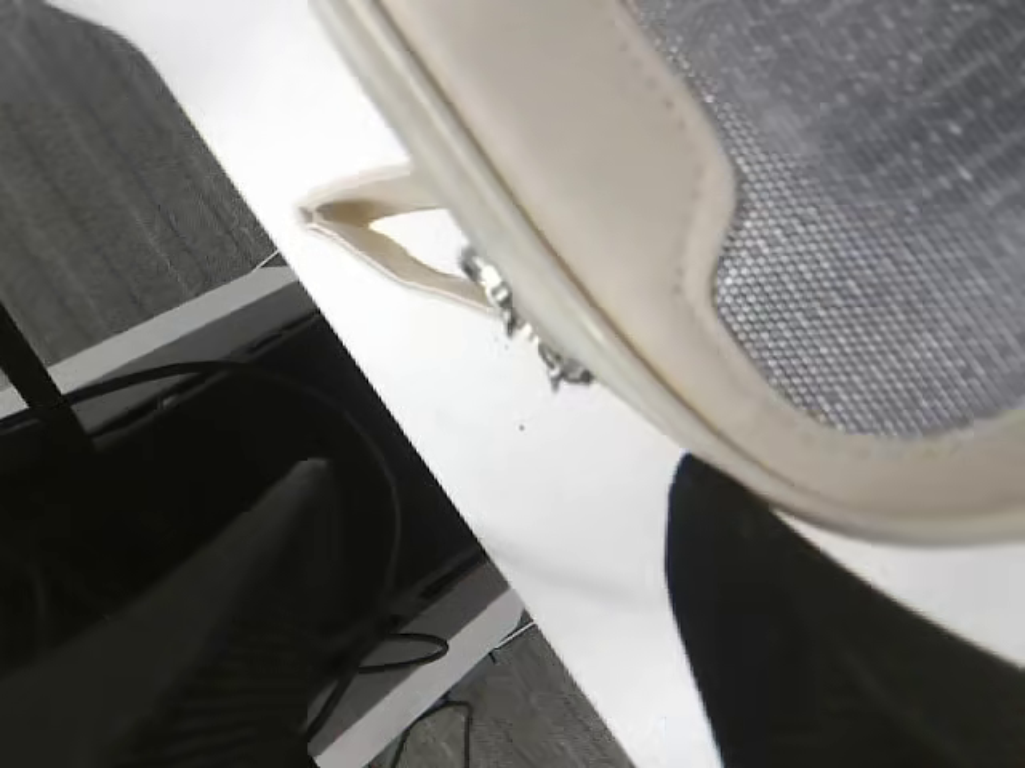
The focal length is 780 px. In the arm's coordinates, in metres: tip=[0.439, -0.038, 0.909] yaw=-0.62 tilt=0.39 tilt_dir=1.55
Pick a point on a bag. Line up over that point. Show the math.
Bag: pixel (745, 212)
Going straight down, the gripper lands at: (588, 399)
Gap right in the picture: about 0.033 m
Gap up in the picture: about 0.045 m
Picture right, in the arm's axes = (cos(yaw), sin(yaw)) = (cos(-0.62), sin(-0.62)) = (0.814, -0.581)
Picture up, in the arm's axes = (-sin(yaw), cos(yaw)) = (0.581, 0.814)
Move = gap right * picture right + gap up * picture up = 0.033 * (0.814, -0.581) + 0.045 * (0.581, 0.814) = (0.053, 0.017) m
New position = tip + move = (0.439, -0.038) + (0.053, 0.017) = (0.492, -0.021) m
Length of the move = sqrt(0.053^2 + 0.017^2) = 0.056 m
Already lined up (within 0.02 m)? 0.056 >= 0.02, so no
